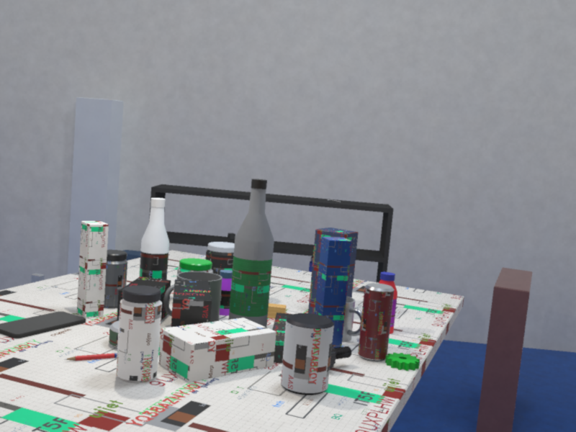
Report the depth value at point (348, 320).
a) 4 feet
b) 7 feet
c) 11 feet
a
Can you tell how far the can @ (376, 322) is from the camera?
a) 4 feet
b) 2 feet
a
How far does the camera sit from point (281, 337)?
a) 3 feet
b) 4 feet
b
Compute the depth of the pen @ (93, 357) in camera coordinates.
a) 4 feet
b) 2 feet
a
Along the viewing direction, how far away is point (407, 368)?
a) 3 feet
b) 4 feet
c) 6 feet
b
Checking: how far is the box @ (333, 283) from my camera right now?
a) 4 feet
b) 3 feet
a
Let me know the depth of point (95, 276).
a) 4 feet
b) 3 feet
a
